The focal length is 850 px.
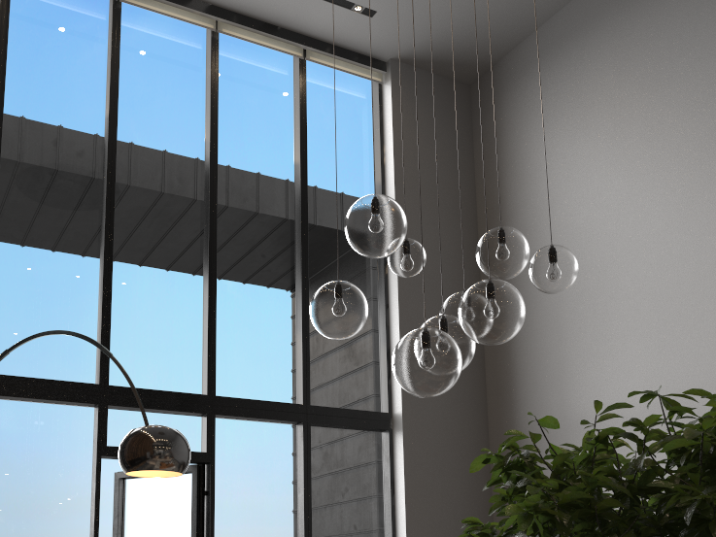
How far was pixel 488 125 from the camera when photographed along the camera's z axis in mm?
8712

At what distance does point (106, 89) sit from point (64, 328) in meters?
2.08

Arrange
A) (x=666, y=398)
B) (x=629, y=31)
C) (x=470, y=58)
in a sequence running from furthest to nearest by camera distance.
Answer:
(x=470, y=58) → (x=629, y=31) → (x=666, y=398)

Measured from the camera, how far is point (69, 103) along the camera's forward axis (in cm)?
706

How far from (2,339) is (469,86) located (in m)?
5.27

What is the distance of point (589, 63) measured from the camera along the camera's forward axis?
761 centimetres

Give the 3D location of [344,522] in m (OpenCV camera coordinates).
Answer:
(-0.11, 2.16, 7.03)

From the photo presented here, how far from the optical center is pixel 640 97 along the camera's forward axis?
7.02 m

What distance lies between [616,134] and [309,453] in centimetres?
357

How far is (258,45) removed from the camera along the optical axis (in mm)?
8040

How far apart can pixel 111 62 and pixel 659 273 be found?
15.2ft

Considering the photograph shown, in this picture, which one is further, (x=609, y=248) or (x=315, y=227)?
(x=315, y=227)

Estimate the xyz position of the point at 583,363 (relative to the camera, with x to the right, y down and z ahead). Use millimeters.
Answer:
(1834, 774, 6948)

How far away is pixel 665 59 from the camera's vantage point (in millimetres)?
6874

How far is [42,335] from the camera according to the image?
4419 millimetres

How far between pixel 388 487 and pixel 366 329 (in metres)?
1.46

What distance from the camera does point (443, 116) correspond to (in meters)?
8.78

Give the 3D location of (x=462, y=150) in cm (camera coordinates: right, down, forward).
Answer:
(103, -114, 877)

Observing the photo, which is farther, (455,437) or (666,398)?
(455,437)

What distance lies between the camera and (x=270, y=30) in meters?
8.09

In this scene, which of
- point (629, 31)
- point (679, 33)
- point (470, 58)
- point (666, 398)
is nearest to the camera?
point (666, 398)

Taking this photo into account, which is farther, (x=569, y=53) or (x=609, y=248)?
(x=569, y=53)

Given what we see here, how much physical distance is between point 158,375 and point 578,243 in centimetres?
361
